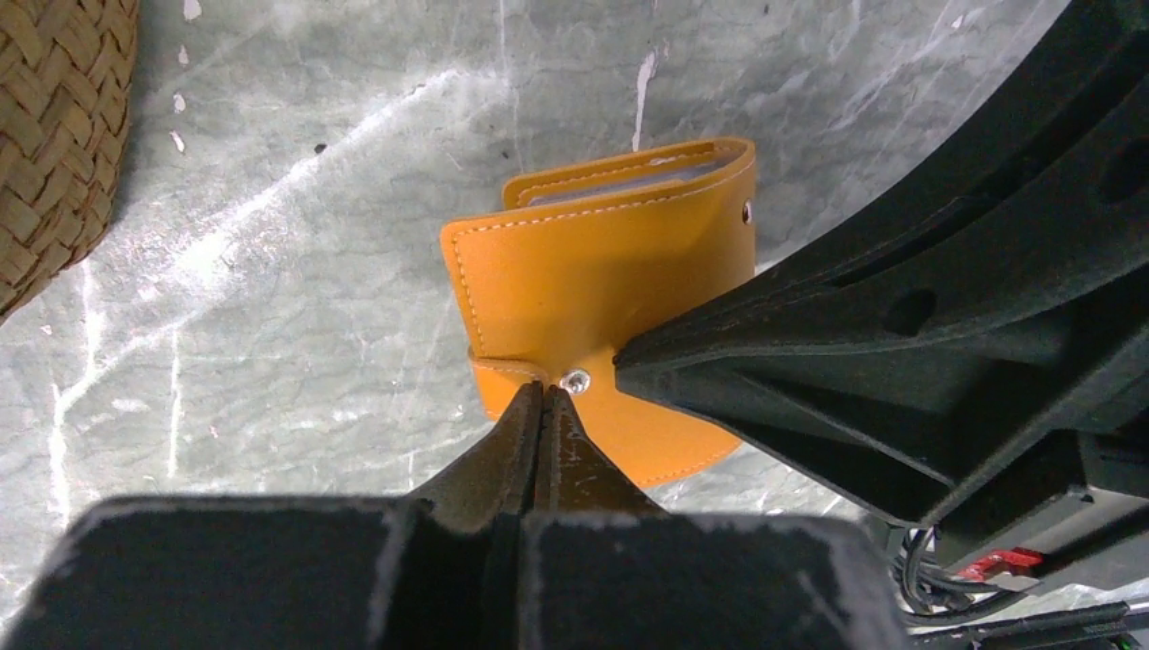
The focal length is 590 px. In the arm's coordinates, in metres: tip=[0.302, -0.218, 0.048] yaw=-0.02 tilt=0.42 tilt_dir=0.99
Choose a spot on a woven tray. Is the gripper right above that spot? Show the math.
Woven tray: pixel (65, 37)
Going straight down, the gripper lands at: (541, 373)
Error right in the picture ~ -0.078 m
Error up in the picture ~ 0.083 m
Picture right, in the arm's axes = (cos(yaw), sin(yaw)) = (cos(-0.02), sin(-0.02)) = (1.000, -0.020)
Picture up, in the arm's axes = (-sin(yaw), cos(yaw)) = (0.020, 1.000)
Move = error right * picture right + error up * picture up = -0.078 * (1.000, -0.020) + 0.083 * (0.020, 1.000) = (-0.076, 0.085) m
Goal = tip + move = (0.302, -0.218) + (-0.076, 0.085) = (0.226, -0.133) m
Length of the move = sqrt((-0.076)**2 + 0.085**2) = 0.114 m
Lined up (within 0.02 m)? 0.114 >= 0.02, so no
